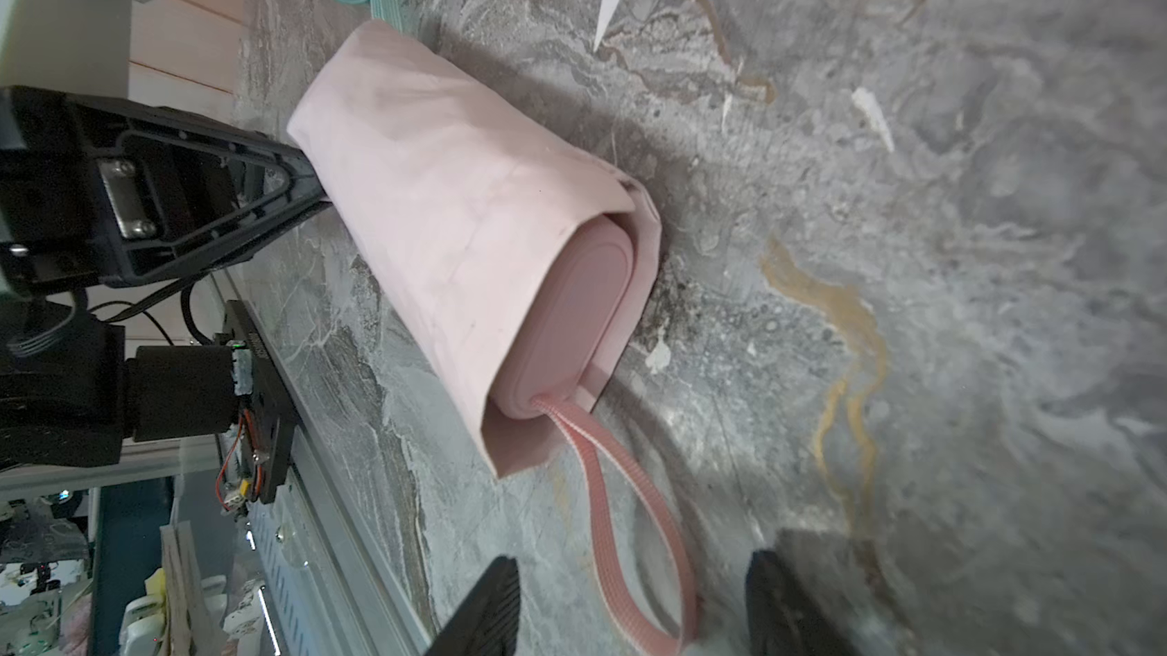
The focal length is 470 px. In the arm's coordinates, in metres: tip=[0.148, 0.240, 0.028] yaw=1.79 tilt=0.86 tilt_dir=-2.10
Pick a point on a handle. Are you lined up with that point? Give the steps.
Handle: at (657, 645)
Where the gripper would land, going straight down: (693, 555)
Offset right in the picture: about -0.009 m
Offset up in the picture: about -0.022 m
Picture right, in the arm's axes = (cos(yaw), sin(yaw)) = (cos(1.79), sin(1.79)) = (-0.217, 0.976)
Picture up, in the arm's axes = (-sin(yaw), cos(yaw)) = (-0.976, -0.217)
Move = offset right * picture right + offset up * picture up = -0.009 * (-0.217, 0.976) + (-0.022) * (-0.976, -0.217) = (0.023, -0.004) m
Target = tip + move = (0.148, 0.240) + (0.023, -0.004) = (0.171, 0.236) m
Length of the move = sqrt(0.023^2 + (-0.004)^2) = 0.023 m
Lined up (within 0.02 m)? 0.023 >= 0.02, so no
